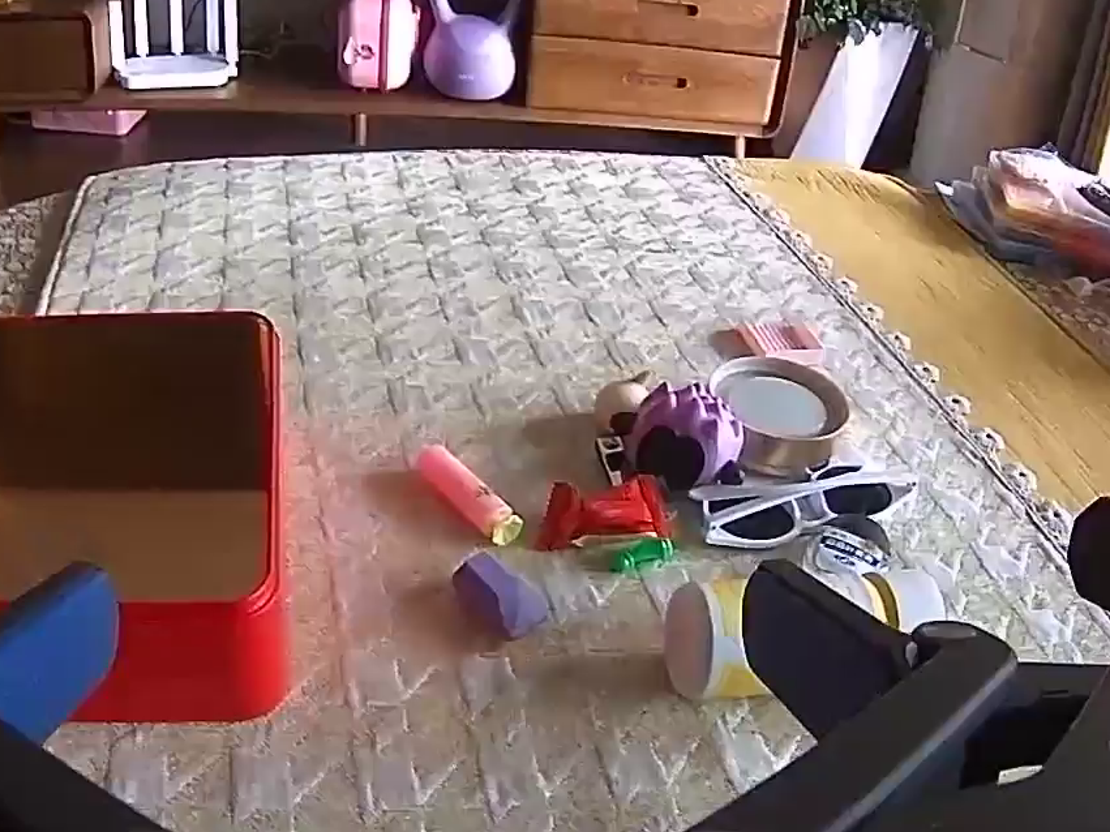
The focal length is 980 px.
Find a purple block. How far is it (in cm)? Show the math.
Pixel: (498, 594)
Endpoints: (462, 564), (534, 630)
Span in the image = sqrt((534 - 462)^2 + (630 - 564)^2) = 98 px
Real span ≈ 3.9 cm
Depth = focal length * real span / span in the image = 980 * 3.9 / 98 = 39.0 cm
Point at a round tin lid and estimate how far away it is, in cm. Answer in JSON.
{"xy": [779, 411], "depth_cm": 47.7}
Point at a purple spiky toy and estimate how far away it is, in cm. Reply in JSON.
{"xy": [685, 430], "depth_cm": 42.7}
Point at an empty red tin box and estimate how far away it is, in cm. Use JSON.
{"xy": [77, 468], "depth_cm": 43.6}
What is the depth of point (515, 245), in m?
0.65
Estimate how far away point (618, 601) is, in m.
0.39
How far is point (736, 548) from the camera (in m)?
0.42
